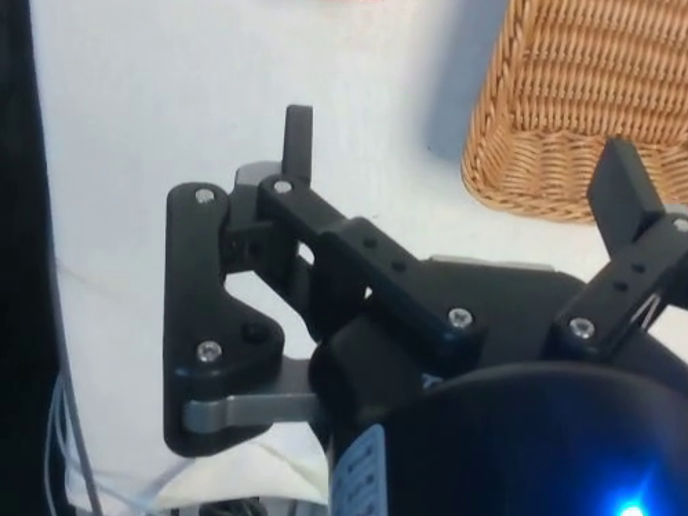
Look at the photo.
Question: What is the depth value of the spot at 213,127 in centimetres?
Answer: ~57.3 cm.

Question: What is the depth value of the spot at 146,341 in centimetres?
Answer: ~71.0 cm.

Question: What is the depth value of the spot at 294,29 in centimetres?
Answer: ~52.6 cm.

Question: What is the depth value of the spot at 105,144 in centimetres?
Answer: ~58.2 cm.

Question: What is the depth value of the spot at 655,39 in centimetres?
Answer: ~51.9 cm.

